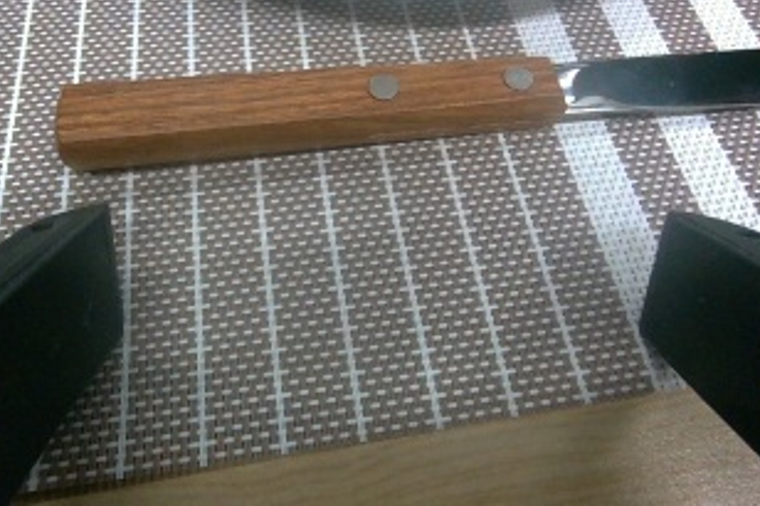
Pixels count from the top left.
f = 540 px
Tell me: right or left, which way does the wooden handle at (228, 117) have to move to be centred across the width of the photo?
right

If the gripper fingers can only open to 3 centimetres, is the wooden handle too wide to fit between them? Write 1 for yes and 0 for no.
0

